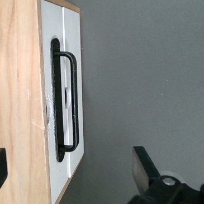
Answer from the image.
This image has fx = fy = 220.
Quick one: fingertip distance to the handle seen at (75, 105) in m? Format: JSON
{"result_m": 0.225}
